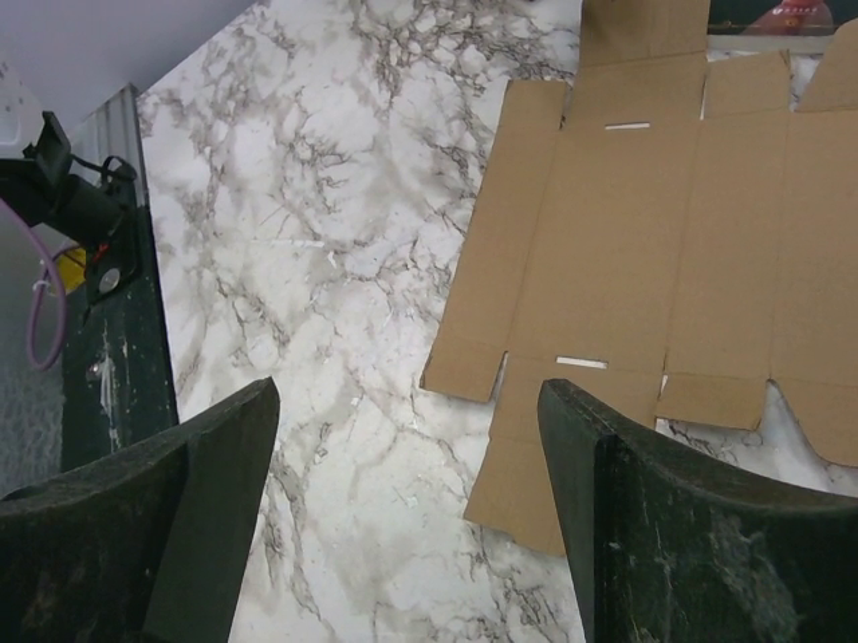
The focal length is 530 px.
- Seen from the camera, to align the gripper with the book, should I move the gripper left or right?
- Right.
- Which side edge of the image, right or left, would the book reach first if pushed sideways along the shortest route out?
- Right.
